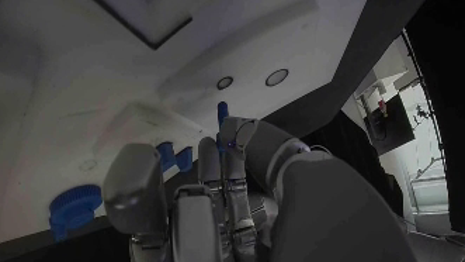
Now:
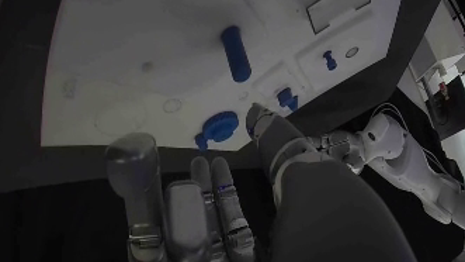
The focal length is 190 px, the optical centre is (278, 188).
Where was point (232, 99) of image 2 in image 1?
[70, 177]
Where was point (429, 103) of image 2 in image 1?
[367, 120]
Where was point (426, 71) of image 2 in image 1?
[366, 89]
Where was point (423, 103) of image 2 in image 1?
[361, 120]
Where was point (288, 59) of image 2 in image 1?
[144, 102]
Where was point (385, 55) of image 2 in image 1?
[330, 81]
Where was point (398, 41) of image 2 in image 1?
[350, 60]
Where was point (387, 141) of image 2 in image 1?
hidden
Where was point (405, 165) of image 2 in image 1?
hidden
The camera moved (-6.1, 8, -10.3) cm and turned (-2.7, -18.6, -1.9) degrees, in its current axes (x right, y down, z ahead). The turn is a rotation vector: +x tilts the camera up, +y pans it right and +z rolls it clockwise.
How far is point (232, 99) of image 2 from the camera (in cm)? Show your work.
Same point in image 1: (70, 177)
Lens distortion: too large to triangulate
Estimated depth ~ 24.4 cm
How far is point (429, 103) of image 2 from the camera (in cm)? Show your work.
Same point in image 1: (367, 120)
Lens distortion: too large to triangulate
Estimated depth ~ 132.2 cm
